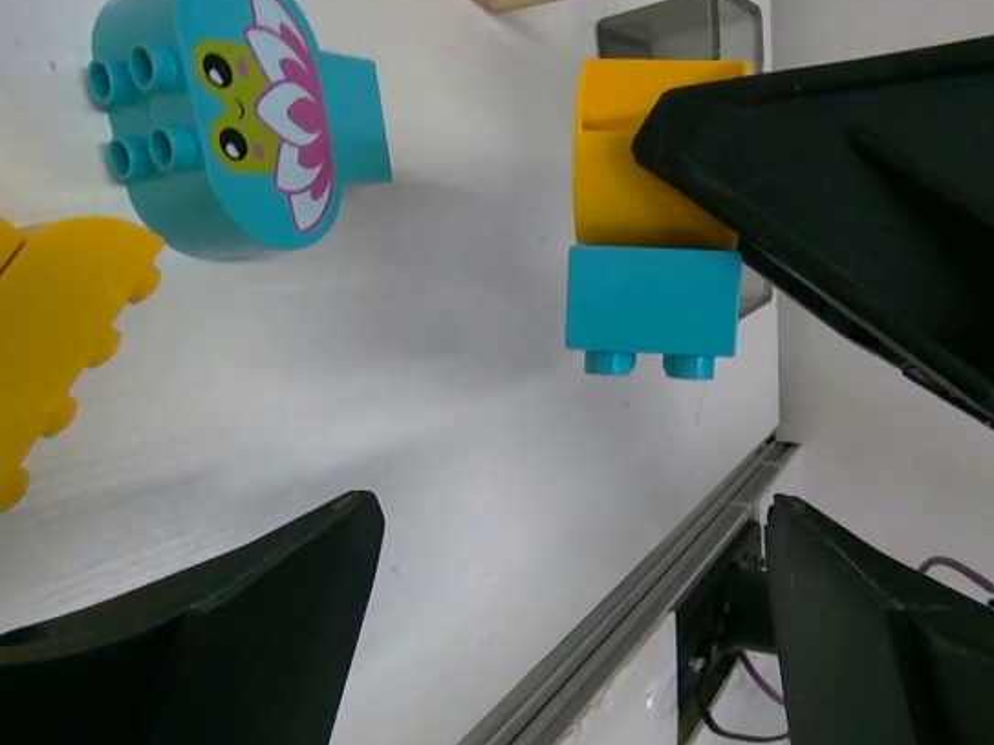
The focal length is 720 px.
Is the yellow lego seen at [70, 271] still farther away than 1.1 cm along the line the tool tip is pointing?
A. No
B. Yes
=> B. Yes
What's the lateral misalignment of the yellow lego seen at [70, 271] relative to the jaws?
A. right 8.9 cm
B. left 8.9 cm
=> B. left 8.9 cm
